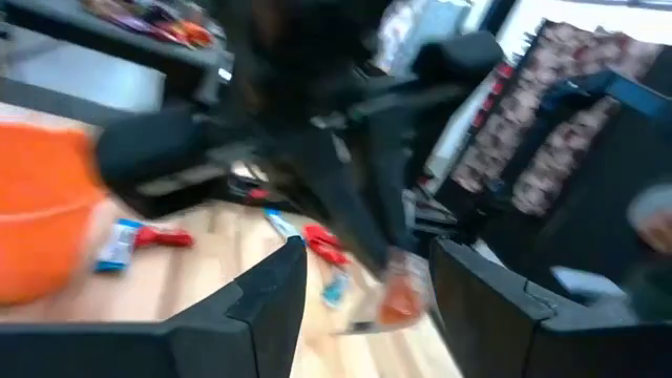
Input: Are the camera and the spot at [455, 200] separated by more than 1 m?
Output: yes
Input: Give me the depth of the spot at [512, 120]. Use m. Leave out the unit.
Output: 2.66
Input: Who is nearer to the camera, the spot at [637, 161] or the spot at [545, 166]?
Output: spot at [637, 161]
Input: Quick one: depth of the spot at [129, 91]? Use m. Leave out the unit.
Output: 2.66
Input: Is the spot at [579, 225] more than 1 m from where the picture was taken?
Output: yes
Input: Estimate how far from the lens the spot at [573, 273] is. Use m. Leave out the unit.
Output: 1.09
